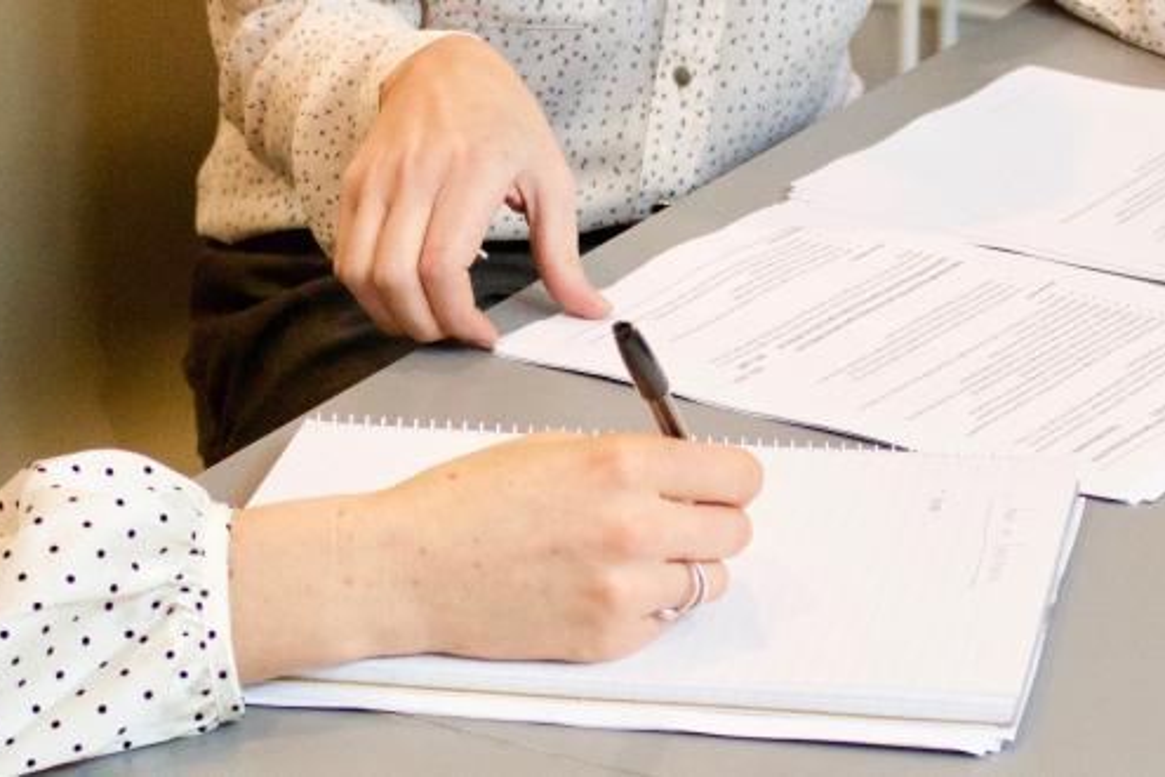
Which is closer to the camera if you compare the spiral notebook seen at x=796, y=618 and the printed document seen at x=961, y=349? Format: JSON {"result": "spiral notebook"}
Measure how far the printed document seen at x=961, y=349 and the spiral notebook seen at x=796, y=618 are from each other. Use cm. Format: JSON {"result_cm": 22}
